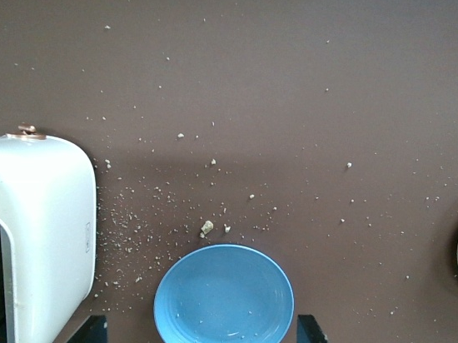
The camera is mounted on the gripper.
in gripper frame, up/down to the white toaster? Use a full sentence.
Aligning the fingers with the white toaster, as seen in the wrist camera, takes a vertical move of 2.0 cm up.
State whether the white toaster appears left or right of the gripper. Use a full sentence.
Relative to my fingers, the white toaster is on my left.
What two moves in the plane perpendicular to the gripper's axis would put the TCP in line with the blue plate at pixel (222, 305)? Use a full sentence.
Aligning the claw with the blue plate at pixel (222, 305) in the gripper frame takes 0.9 cm to the right and 12.0 cm down.
